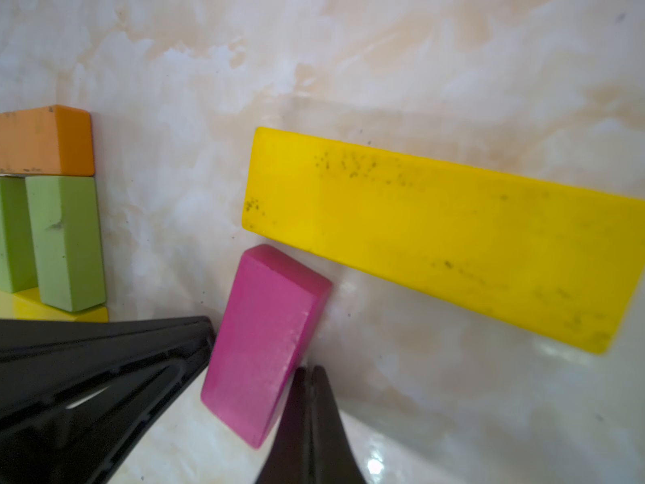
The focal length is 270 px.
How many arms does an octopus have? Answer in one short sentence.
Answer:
An octopus has eight arms.
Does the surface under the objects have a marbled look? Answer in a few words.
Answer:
Yes, it looks marbled.
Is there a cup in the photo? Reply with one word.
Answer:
No
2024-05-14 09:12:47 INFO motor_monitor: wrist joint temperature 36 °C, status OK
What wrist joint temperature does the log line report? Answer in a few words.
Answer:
36 °C
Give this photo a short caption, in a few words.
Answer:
Gripper around a pink block
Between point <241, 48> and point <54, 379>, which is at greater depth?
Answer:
point <241, 48>
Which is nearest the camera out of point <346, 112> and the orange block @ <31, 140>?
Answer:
point <346, 112>
